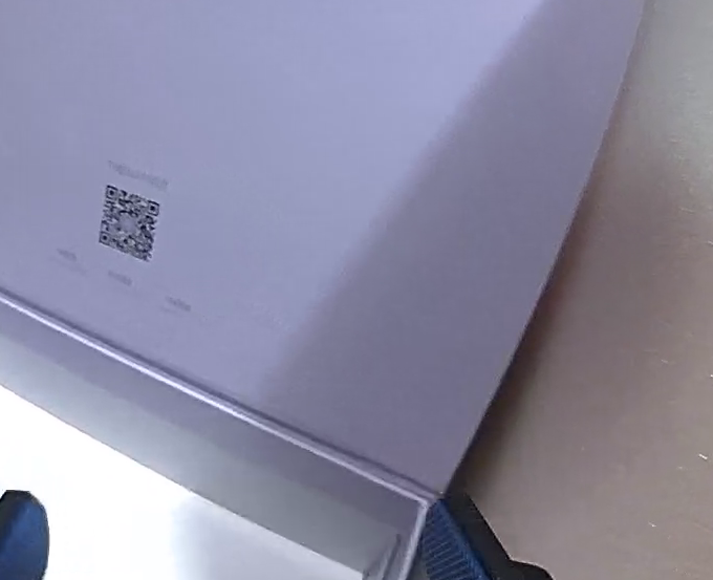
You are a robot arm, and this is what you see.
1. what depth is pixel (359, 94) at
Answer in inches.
5.9 in
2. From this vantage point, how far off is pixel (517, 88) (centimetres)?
14.1 cm
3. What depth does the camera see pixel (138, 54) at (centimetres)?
16.1 cm
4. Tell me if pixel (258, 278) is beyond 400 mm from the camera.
nope
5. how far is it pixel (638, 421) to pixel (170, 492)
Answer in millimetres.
171 mm
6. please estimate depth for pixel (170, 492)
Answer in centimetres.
22.0 cm
